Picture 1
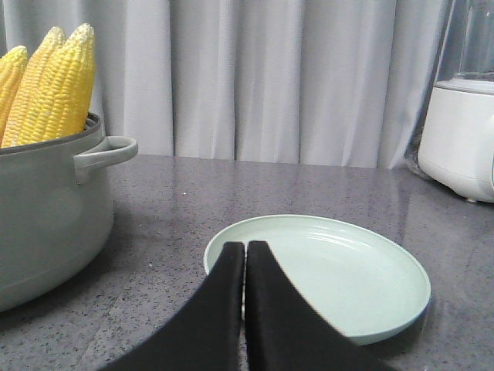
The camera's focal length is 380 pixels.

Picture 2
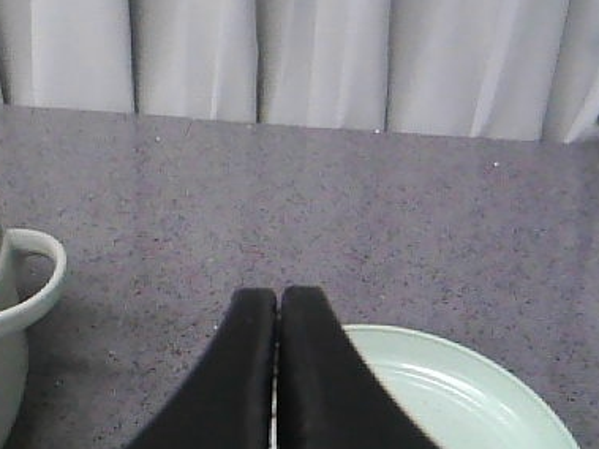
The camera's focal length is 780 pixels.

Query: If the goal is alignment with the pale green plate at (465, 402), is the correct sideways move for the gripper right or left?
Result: right
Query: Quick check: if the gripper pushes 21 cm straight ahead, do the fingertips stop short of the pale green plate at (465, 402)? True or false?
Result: true
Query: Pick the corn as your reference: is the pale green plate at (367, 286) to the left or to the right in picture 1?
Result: right
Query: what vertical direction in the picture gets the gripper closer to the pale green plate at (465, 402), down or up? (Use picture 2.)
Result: down
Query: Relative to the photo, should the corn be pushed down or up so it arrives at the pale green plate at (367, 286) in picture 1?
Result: down
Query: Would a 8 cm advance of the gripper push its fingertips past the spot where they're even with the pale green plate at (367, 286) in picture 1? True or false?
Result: false
